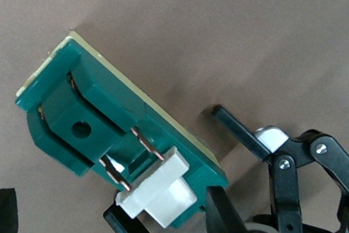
Prompt: Operator question: how far should I jog the arm left/right and up/down to center on the switch at [90, 99]? Answer in cm. Answer in JSON. Positive means right and down.
Response: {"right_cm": -0.8, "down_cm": -5.2}

